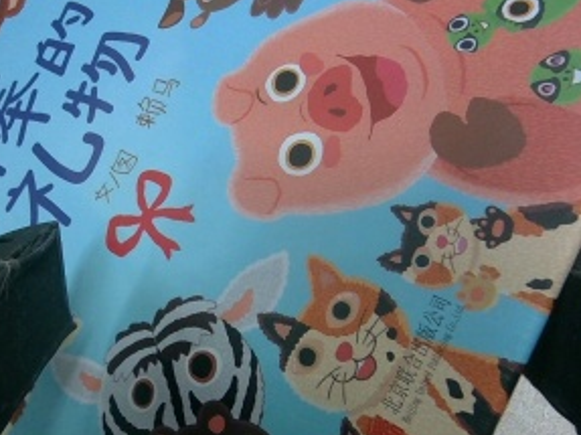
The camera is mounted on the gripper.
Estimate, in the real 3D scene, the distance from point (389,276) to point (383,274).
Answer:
1 mm
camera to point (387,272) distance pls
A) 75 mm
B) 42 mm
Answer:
A
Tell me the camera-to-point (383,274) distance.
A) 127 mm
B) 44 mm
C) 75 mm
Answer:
C
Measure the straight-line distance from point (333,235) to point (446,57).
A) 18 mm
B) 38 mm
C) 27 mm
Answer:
B
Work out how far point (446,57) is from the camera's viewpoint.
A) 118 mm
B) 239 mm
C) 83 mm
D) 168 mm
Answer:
C
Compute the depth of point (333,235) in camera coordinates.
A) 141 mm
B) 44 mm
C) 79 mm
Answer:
C
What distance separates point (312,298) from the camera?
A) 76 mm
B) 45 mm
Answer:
A
